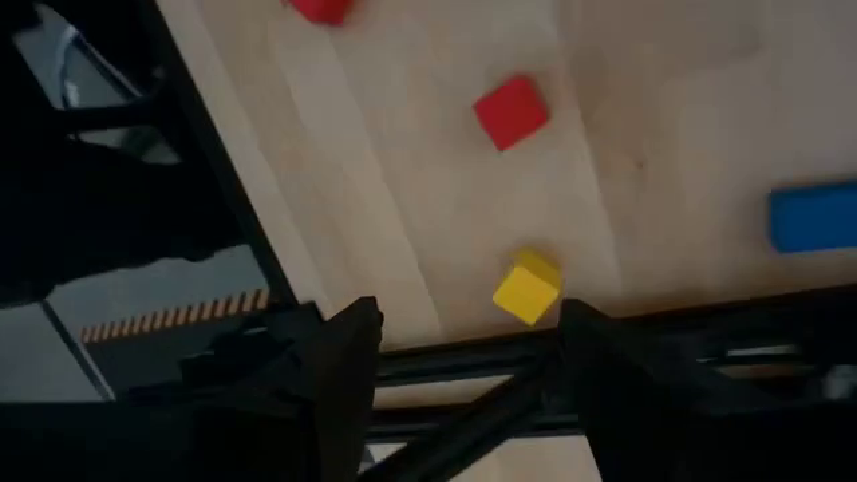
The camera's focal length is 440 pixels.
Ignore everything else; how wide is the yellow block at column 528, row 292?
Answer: 3 centimetres
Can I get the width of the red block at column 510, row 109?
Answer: 3 centimetres
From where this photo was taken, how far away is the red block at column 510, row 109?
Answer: 22 centimetres
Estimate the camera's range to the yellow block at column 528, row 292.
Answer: 26 centimetres
